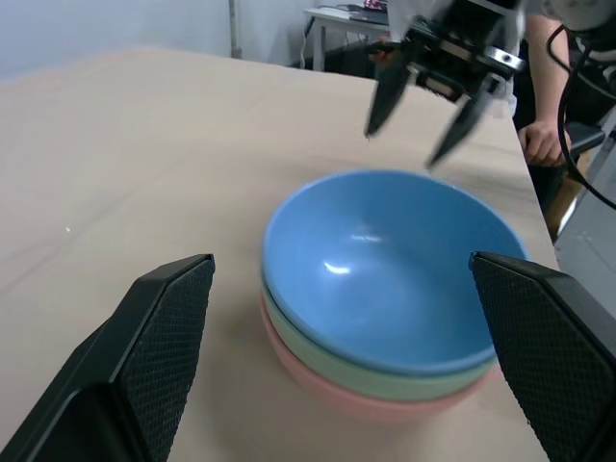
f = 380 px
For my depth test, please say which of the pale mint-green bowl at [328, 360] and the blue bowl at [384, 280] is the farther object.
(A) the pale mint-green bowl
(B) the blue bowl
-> B
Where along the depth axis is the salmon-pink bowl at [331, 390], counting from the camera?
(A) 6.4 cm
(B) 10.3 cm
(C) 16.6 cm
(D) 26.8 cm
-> C
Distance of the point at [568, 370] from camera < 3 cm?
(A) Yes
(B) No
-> B
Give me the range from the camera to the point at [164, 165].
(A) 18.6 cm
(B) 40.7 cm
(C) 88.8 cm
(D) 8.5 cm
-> B
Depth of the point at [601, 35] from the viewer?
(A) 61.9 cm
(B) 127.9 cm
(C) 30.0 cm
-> C
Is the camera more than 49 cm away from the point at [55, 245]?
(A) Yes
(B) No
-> B
